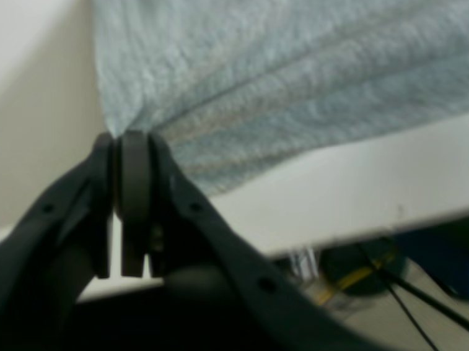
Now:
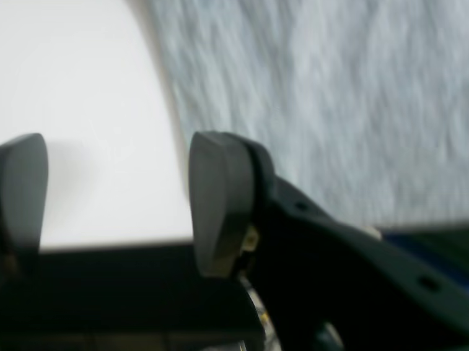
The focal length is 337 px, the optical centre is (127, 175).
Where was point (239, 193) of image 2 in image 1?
moved
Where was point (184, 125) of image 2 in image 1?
hidden
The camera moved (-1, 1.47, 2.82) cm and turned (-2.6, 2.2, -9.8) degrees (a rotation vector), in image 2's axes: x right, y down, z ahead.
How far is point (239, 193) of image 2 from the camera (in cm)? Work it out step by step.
Match in image 1: it moved, so can't triangulate
Estimated depth: about 8.1 cm
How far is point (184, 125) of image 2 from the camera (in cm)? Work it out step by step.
Match in image 1: hidden, so can't triangulate
Estimated depth: about 16.4 cm
